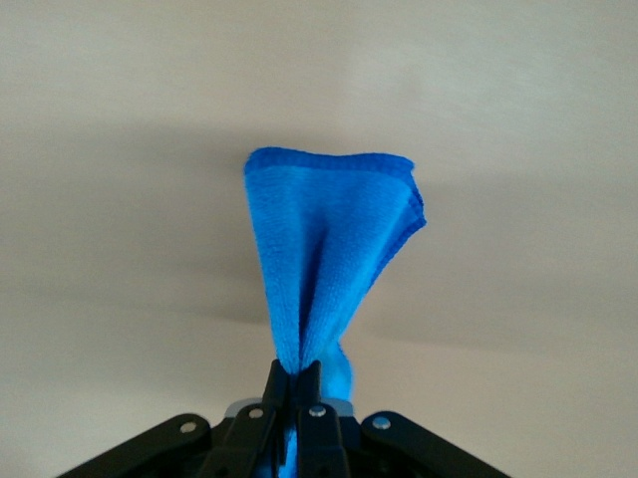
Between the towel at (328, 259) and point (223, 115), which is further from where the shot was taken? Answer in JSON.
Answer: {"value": "point (223, 115)"}
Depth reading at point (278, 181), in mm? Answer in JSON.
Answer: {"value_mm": 175}
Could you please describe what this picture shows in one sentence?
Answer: A black gripper is pinching a blue cloth in front of a plain, pale background.
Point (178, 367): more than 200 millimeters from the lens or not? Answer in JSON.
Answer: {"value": true}
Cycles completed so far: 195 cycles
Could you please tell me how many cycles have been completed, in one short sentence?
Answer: So far, 195 cycles have been completed.
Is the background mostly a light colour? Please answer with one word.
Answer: Yes
